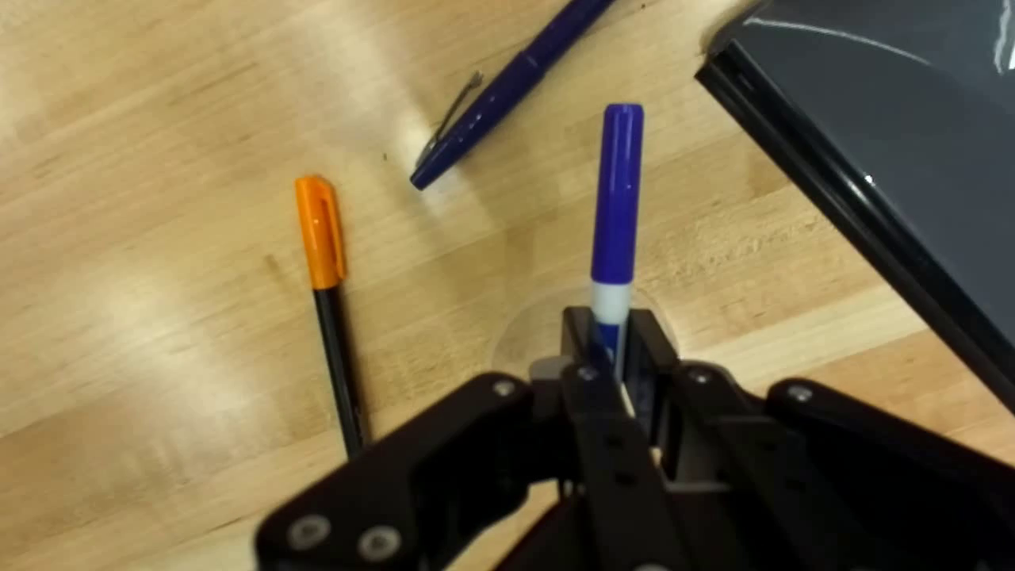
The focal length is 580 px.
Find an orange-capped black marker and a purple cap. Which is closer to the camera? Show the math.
Orange-capped black marker: at (315, 193), depth: about 21.0 cm
Purple cap: at (614, 239), depth: about 15.7 cm
Depths: 15.7 < 21.0
Answer: purple cap
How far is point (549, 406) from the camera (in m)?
0.122
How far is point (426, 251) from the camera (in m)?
0.225
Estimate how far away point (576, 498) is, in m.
0.090
